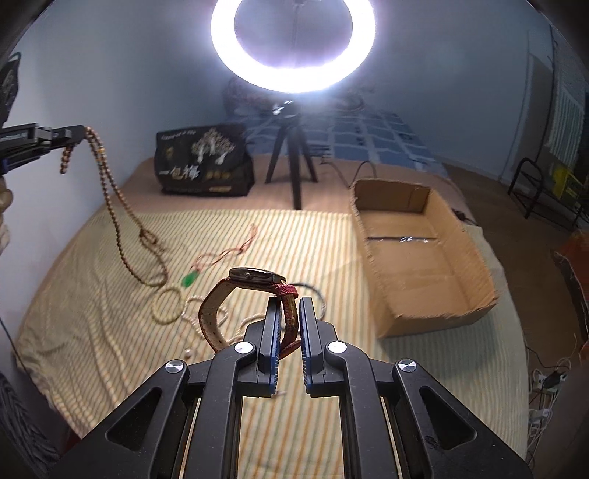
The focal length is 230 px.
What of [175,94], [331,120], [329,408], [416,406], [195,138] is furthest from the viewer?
[331,120]

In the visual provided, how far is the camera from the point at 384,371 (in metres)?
0.066

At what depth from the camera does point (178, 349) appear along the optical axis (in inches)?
9.22

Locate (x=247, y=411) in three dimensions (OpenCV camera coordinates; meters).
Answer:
(-0.044, 0.173, 0.187)

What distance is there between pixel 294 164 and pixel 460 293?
1.177 ft

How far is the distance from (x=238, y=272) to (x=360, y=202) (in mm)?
330

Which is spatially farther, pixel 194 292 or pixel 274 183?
pixel 274 183

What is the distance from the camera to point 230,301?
28.3 centimetres

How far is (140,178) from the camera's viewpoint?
56.6 cm

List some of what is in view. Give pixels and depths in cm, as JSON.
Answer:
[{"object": "red-strapped watch", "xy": [254, 276], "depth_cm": 12.0}, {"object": "striped cloth", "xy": [110, 294], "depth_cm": 28.3}]

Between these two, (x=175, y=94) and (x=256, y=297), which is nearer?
(x=256, y=297)

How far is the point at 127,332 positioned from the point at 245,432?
209 mm

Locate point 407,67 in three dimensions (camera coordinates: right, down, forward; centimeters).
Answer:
(79.9, -120.3, 102.1)

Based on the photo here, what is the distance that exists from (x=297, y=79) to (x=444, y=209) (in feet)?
1.099

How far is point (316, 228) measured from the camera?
378 millimetres

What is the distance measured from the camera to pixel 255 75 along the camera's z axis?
0.295 m

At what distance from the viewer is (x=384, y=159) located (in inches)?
24.69

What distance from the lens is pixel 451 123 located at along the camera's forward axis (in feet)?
3.925
